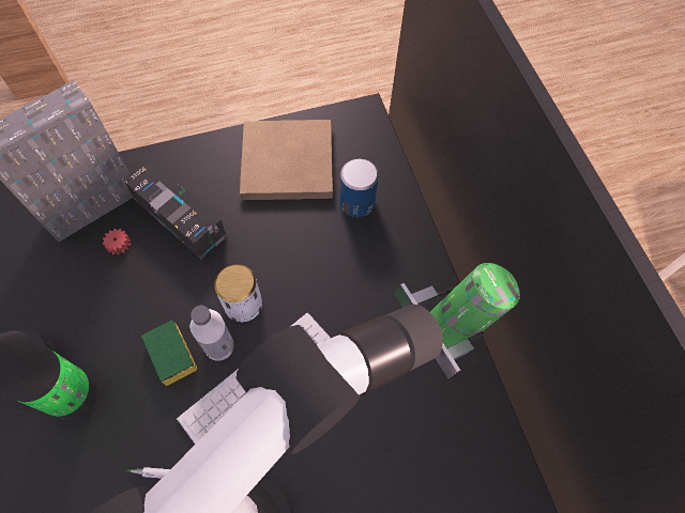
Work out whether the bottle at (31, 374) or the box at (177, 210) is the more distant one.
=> The box
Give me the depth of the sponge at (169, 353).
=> 38.9 in
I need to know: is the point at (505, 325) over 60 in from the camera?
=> No
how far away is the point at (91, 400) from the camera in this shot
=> 38.2 in
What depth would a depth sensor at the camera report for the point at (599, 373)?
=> 30.3 in
